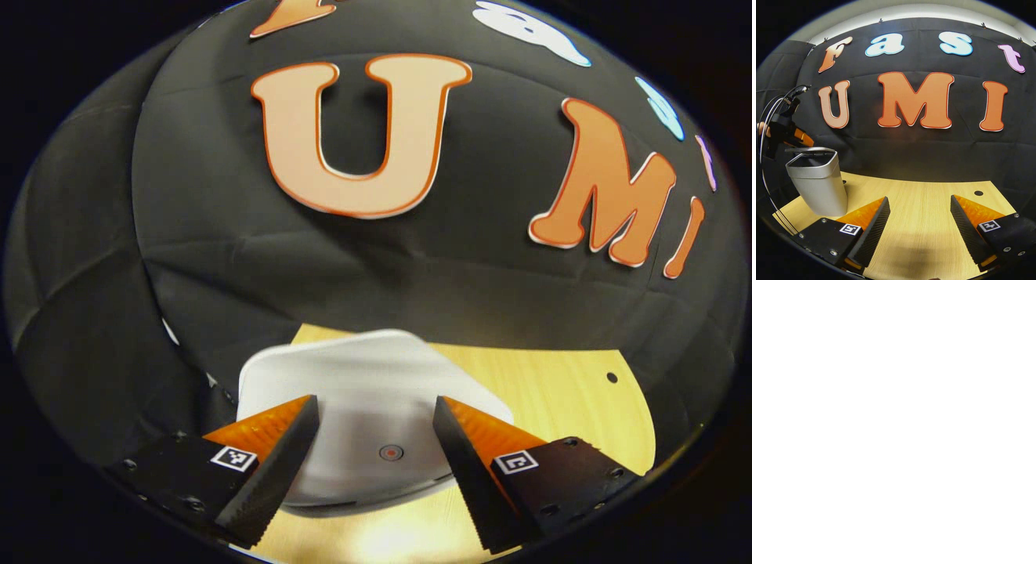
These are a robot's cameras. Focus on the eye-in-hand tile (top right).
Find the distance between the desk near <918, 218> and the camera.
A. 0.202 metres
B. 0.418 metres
B

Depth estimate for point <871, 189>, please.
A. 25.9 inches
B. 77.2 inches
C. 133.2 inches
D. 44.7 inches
A

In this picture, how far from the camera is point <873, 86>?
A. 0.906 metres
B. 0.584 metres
B

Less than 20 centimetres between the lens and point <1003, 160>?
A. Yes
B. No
B

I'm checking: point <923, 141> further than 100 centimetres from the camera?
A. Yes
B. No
B

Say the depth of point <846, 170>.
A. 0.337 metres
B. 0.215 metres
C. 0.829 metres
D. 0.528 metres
C

